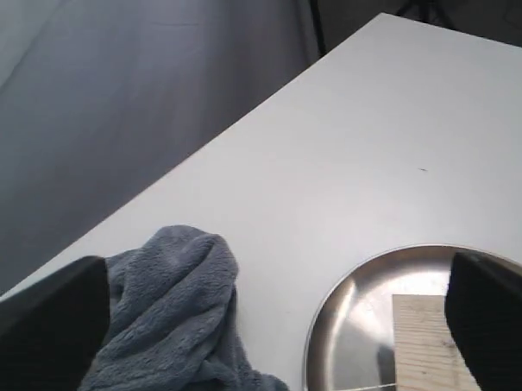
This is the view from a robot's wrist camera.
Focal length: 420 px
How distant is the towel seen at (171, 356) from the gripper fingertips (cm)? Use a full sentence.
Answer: Distance from the claw tips to the towel seen at (171, 356) is estimated at 27.1 cm.
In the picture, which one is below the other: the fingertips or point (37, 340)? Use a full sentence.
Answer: Point (37, 340) appears below the fingertips in the picture.
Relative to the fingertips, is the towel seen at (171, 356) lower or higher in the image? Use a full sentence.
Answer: In the image, the towel seen at (171, 356) appears lower than the fingertips.
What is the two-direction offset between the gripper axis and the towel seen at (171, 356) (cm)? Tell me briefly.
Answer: Go 8.7 cm to the left and 18.2 cm down.
